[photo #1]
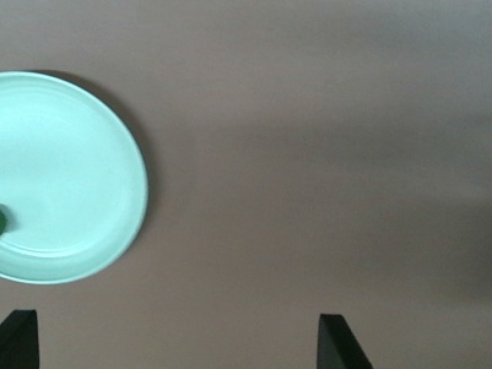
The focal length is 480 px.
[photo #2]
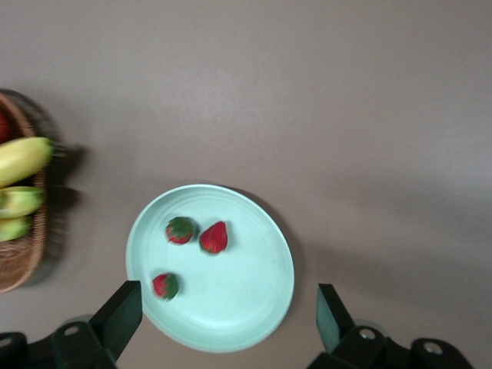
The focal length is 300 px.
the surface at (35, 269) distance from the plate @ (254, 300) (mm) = 320
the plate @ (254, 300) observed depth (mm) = 349
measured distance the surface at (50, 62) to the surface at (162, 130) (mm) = 169
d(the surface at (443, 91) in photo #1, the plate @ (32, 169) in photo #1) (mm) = 374
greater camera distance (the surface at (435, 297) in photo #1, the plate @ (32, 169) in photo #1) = surface at (435, 297) in photo #1
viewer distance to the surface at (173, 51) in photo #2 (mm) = 332
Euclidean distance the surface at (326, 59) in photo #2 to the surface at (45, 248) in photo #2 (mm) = 438
